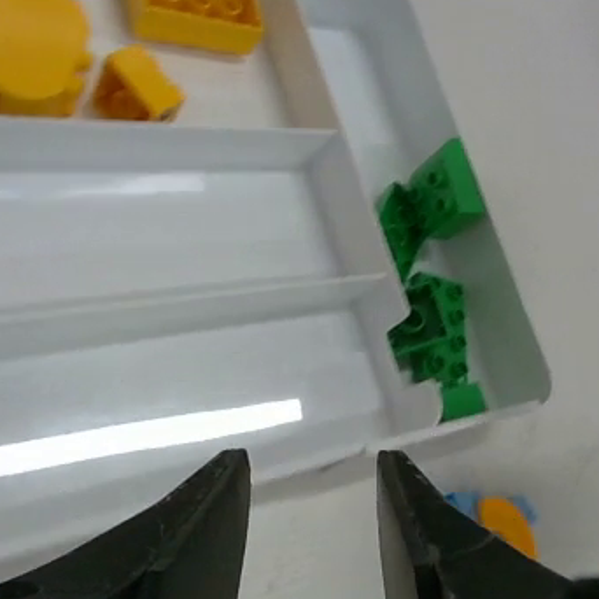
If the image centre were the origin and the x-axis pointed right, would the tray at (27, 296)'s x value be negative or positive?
Negative
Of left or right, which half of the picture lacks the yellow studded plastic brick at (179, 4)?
Right
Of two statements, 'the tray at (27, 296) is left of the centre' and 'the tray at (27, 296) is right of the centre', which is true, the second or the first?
The first
